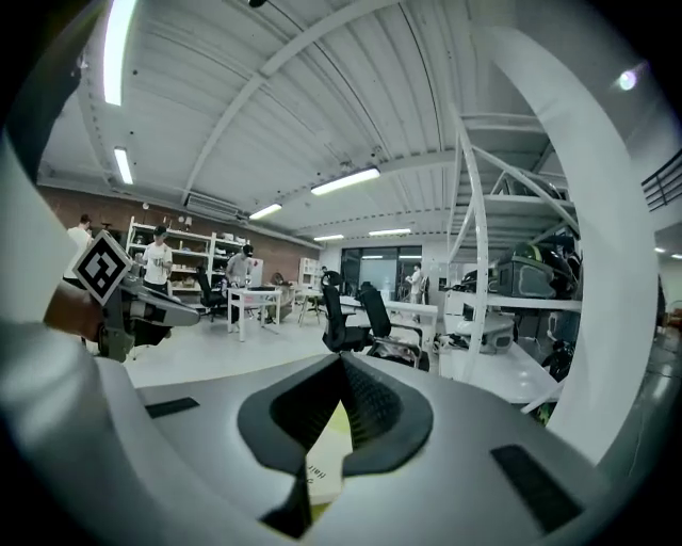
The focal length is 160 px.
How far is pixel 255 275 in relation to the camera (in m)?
4.308

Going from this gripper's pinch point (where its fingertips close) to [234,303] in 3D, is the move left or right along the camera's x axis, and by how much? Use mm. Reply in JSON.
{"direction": "left", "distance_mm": 1732}

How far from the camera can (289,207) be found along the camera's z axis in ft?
13.012

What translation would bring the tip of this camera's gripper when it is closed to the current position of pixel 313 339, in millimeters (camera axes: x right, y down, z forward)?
(-501, 1083, 2560)

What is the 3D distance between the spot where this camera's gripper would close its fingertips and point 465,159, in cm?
123.8

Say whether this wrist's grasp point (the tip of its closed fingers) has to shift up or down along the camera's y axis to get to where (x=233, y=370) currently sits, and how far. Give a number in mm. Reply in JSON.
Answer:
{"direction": "down", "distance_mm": 1003}

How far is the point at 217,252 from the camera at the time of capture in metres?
3.464

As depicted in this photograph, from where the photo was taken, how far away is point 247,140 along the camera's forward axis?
5.440ft

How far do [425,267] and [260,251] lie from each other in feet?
16.976

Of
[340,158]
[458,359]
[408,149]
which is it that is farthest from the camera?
[340,158]

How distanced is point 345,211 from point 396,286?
2674mm

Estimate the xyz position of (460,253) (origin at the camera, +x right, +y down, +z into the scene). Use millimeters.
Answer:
(1191, -216, 1405)

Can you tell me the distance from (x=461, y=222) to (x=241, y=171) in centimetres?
357.1

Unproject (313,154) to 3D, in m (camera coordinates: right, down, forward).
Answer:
(-0.437, -1.807, 2.059)

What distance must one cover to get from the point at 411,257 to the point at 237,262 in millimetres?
4491

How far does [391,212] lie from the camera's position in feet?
12.923

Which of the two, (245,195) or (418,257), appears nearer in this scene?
(245,195)

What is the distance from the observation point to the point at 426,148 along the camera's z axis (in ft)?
5.612

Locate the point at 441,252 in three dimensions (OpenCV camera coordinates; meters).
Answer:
(2.947, -0.669, 4.336)

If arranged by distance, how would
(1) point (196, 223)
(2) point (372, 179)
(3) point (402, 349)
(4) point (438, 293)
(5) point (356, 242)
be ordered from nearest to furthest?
1. (3) point (402, 349)
2. (2) point (372, 179)
3. (1) point (196, 223)
4. (4) point (438, 293)
5. (5) point (356, 242)

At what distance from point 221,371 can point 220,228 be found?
12.956 feet

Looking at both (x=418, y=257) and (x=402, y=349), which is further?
(x=418, y=257)

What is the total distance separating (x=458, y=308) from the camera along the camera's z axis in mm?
4052

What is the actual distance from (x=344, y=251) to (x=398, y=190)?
293.6 centimetres

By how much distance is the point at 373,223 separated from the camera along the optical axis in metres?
4.309

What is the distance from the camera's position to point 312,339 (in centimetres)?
266.3

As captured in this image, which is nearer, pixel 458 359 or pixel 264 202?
pixel 458 359
